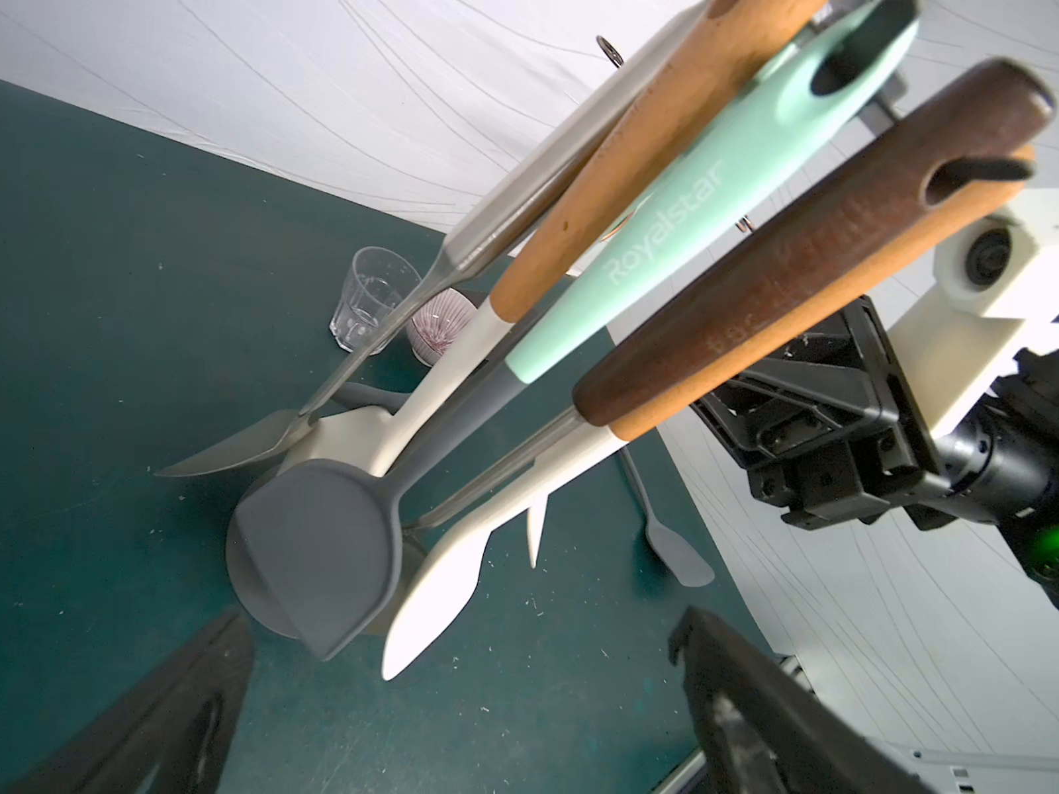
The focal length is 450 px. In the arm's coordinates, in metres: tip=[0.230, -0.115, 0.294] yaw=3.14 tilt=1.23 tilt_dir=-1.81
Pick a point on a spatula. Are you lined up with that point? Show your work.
Spatula: at (519, 200)
Going straight down, the gripper lands at: (214, 729)
Gap right in the picture ≈ -0.003 m
Gap up in the picture ≈ 0.110 m
Picture right, in the arm's axes = (cos(yaw), sin(yaw)) = (cos(3.14), sin(3.14)) = (-1.000, 0.002)
Picture up, in the arm's axes = (-sin(yaw), cos(yaw)) = (-0.002, -1.000)
Move = gap right * picture right + gap up * picture up = -0.003 * (-1.000, 0.002) + 0.110 * (-0.002, -1.000) = (0.003, -0.110) m
Goal = tip + move = (0.230, -0.115) + (0.003, -0.110) = (0.233, -0.225) m
Length of the move = sqrt(0.003^2 + (-0.110)^2) = 0.110 m
Lined up (within 0.02 m)? 0.110 >= 0.02, so no
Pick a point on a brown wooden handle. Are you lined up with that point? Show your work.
Brown wooden handle: at (771, 288)
Going straight down, the gripper lands at: (214, 729)
Gap right in the picture ≈ 0.040 m
Gap up in the picture ≈ 0.061 m
Picture right, in the arm's axes = (cos(yaw), sin(yaw)) = (cos(3.14), sin(3.14)) = (-1.000, 0.002)
Picture up, in the arm's axes = (-sin(yaw), cos(yaw)) = (-0.002, -1.000)
Move = gap right * picture right + gap up * picture up = 0.040 * (-1.000, 0.002) + 0.061 * (-0.002, -1.000) = (-0.040, -0.061) m
Goal = tip + move = (0.230, -0.115) + (-0.040, -0.061) = (0.190, -0.176) m
Length of the move = sqrt((-0.040)^2 + (-0.061)^2) = 0.073 m
Lined up (within 0.02 m)? 0.073 >= 0.02, so no
